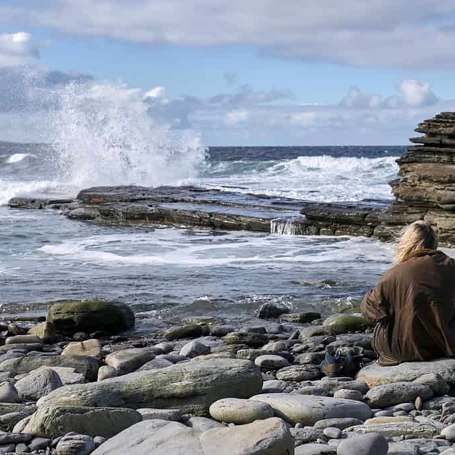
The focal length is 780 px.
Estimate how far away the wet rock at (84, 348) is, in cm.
719.5
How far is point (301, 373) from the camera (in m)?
5.855
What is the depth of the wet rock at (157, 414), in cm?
453.1
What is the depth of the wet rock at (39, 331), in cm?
796.5
